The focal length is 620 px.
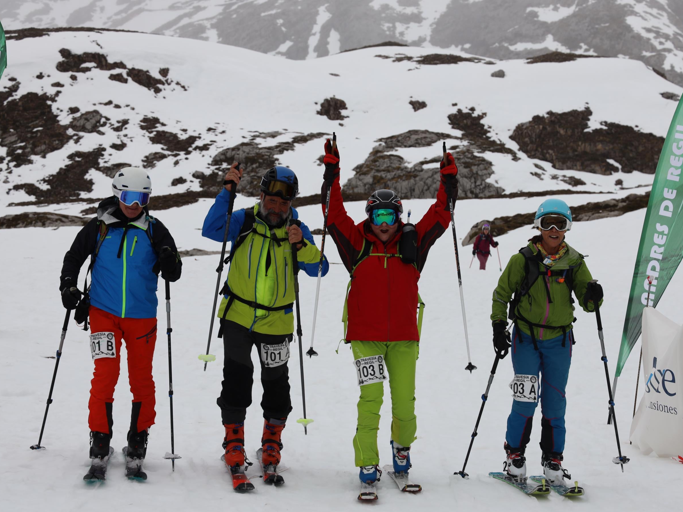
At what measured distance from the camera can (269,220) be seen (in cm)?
520

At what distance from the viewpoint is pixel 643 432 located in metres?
6.32

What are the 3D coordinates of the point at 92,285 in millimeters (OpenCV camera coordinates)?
(-1973, 239, 5037)

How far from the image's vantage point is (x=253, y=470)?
17.9 ft

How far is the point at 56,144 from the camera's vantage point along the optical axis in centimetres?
5284

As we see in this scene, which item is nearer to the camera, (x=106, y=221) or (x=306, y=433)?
(x=106, y=221)

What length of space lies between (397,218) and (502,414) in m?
3.96

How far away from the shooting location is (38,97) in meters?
57.6

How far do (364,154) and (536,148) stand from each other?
629 inches

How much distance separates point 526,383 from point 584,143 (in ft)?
175

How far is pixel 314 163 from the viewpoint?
46.3 metres

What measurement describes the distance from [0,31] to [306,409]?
21.3ft

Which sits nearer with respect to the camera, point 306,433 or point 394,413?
point 394,413

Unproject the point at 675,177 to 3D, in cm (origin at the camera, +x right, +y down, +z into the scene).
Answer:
(383, -90, 696)

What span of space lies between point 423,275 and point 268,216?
515 inches

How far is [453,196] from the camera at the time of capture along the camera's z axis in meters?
5.47

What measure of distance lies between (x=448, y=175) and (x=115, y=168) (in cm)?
4981

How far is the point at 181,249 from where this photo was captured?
83.2 ft

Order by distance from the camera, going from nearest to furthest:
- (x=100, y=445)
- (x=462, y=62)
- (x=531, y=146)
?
(x=100, y=445) < (x=531, y=146) < (x=462, y=62)

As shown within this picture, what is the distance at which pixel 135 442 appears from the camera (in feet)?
16.7

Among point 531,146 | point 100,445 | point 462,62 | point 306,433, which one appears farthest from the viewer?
point 462,62

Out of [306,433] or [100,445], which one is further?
[306,433]

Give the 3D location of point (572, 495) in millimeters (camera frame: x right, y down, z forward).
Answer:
(1942, 2012, 5079)
